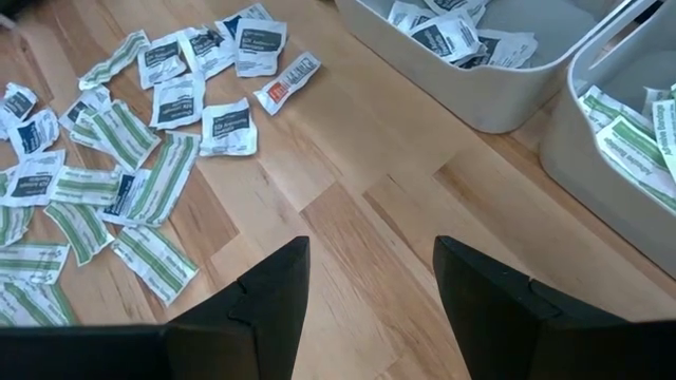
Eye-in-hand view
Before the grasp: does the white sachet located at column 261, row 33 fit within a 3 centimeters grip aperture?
no

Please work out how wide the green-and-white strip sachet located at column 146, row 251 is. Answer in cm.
3.5 centimeters

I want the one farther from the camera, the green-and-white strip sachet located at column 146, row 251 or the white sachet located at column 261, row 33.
the white sachet

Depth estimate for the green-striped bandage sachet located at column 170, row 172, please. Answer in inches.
11.5 inches

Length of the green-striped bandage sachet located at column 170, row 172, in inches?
3.3 inches

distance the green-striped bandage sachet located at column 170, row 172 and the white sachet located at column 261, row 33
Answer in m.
0.151 meters

